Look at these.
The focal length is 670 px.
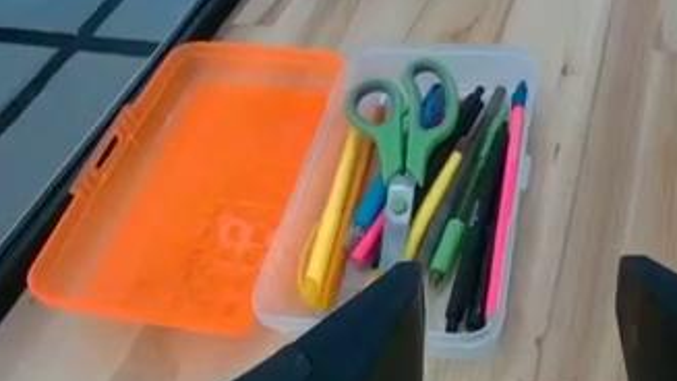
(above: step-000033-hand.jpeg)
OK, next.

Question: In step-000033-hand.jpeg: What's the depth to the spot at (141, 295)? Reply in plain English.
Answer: The z-distance from the camera to the spot at (141, 295) is 43.1 cm.

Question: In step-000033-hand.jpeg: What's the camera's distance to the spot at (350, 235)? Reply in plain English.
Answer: From where the picture was taken, the spot at (350, 235) is about 40.5 cm away.

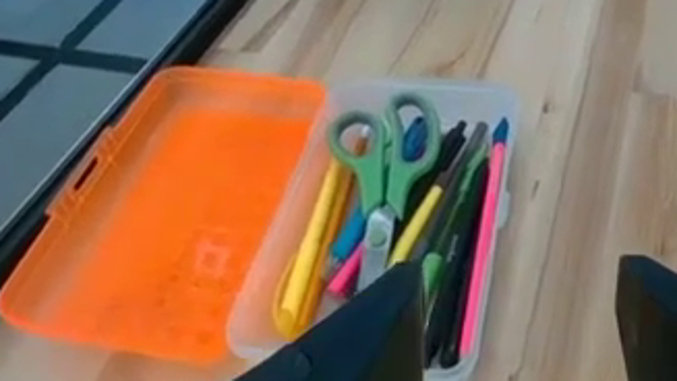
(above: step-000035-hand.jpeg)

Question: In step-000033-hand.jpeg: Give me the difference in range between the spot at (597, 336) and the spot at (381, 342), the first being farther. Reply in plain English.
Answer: Taking the spot at (381, 342) as the reference, the spot at (597, 336) is farther away by 25.5 cm.

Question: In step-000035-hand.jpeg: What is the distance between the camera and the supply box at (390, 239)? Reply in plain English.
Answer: From where the picture was taken, the supply box at (390, 239) is about 39.8 cm away.

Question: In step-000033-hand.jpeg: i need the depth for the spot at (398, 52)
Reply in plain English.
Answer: Relative to the camera, the spot at (398, 52) sits at a depth of 46.5 cm.

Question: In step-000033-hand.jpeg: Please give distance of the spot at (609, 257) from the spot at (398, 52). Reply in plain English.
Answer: Measured point to point, the spot at (609, 257) and the spot at (398, 52) are 20.4 cm apart.

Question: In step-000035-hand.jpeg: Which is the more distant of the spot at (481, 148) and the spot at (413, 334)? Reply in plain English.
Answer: Depth comparison of the spot at (481, 148) and the spot at (413, 334): the farther is the spot at (481, 148).

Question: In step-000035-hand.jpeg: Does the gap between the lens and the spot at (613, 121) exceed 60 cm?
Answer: No.

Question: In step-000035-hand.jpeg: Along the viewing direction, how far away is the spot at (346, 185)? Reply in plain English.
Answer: The range from the camera to the spot at (346, 185) is 44.2 cm.

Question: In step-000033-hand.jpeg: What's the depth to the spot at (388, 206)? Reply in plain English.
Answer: The depth of the spot at (388, 206) is 39.7 cm.

